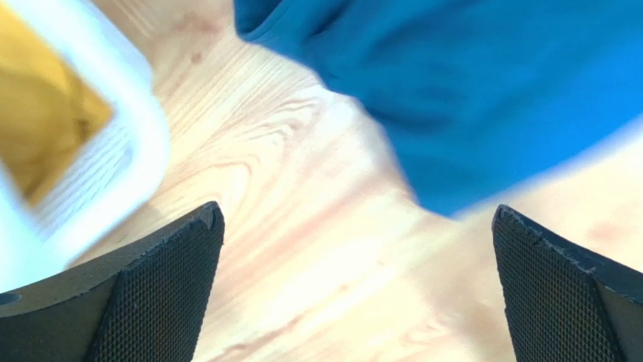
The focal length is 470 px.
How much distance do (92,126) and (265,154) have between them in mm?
113

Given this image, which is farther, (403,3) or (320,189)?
(320,189)

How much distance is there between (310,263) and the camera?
0.364 meters

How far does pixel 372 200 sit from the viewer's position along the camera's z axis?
1.095 ft

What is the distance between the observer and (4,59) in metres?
0.281

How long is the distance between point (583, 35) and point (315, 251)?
9.10 inches

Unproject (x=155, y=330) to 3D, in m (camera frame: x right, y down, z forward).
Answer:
(-0.035, 0.032, 0.104)

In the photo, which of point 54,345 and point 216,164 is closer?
point 54,345

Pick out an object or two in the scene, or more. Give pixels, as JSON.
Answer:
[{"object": "white lattice basket", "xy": [125, 151]}]

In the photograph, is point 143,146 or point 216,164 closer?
point 143,146

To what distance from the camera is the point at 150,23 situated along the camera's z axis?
11.09 inches

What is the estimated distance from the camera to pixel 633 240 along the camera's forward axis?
33.8cm

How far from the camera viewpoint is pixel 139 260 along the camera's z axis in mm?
100

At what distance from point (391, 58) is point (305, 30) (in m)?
0.049

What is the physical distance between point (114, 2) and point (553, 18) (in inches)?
9.74

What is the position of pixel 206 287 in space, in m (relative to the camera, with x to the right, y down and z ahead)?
(-0.033, 0.030, 0.138)

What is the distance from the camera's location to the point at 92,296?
0.269ft

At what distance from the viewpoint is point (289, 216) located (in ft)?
1.131
